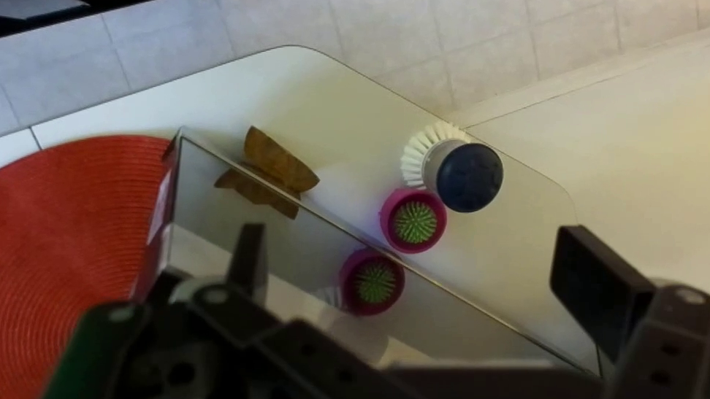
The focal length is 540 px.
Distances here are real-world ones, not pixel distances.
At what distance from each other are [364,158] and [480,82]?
3.210 ft

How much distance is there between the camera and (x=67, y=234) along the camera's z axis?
1.437ft

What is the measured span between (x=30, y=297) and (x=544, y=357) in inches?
20.35

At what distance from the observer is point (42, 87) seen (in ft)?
3.455

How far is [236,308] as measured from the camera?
0.360 feet

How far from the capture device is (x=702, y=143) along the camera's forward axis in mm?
1000

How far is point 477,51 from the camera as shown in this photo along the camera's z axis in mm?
1357

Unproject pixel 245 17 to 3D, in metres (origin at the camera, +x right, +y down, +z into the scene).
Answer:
(-0.241, -0.401, 1.147)

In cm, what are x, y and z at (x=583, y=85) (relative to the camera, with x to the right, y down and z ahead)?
(56.6, -28.5, 137.9)

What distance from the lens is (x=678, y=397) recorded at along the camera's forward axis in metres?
0.086

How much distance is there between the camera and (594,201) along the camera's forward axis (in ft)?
2.922

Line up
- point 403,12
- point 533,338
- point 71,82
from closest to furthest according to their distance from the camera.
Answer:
point 533,338
point 71,82
point 403,12

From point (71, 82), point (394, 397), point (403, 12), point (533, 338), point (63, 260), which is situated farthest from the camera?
point (403, 12)

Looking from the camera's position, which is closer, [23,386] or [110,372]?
[110,372]

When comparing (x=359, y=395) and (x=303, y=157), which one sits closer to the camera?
(x=359, y=395)

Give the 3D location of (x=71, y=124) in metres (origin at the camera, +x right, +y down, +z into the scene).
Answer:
(-0.229, -0.061, 0.415)

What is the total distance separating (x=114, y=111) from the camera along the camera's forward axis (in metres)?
0.422

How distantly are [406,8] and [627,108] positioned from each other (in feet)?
1.746

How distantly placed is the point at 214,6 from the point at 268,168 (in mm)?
800

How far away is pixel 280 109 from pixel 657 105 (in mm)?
1009

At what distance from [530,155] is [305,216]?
72.9 centimetres

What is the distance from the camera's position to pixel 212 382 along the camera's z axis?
11.5 cm

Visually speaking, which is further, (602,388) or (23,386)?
(23,386)
